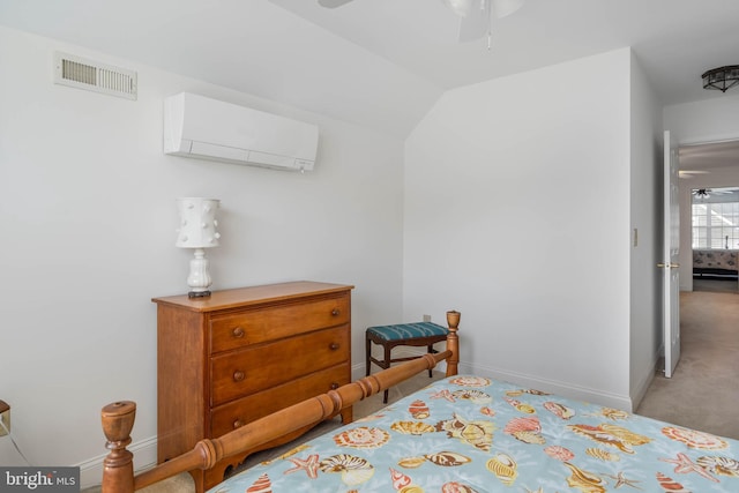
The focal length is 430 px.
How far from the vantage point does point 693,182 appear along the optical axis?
8.24 meters

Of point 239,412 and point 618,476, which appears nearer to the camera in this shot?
point 618,476

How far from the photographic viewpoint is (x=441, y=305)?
12.7ft

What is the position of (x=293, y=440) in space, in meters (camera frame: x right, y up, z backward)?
(-0.45, -1.17, -2.57)

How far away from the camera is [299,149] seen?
9.31 ft

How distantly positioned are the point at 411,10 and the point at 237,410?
2362 millimetres

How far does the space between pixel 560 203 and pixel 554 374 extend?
4.26ft

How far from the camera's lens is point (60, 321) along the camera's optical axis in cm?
200

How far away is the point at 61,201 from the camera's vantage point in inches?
78.3

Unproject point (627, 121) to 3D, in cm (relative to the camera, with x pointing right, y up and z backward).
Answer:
(176, 85, -290)

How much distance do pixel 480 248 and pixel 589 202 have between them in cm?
91

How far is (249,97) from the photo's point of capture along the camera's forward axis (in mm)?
2736

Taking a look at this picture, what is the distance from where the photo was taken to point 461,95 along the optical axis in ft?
12.1

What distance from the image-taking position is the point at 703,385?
3443 millimetres

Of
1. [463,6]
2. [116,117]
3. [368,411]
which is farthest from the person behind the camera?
[368,411]

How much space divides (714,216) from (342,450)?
1372cm

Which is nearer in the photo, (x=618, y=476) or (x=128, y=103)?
(x=618, y=476)

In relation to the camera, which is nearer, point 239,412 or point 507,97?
point 239,412

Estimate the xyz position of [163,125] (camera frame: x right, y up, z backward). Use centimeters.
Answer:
(-112, 66, -232)

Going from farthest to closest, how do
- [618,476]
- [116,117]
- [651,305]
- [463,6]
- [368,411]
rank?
1. [651,305]
2. [368,411]
3. [116,117]
4. [463,6]
5. [618,476]

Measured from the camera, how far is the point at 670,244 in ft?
11.9

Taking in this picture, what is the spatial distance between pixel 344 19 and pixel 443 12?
0.57m

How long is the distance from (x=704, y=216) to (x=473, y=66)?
11.6m
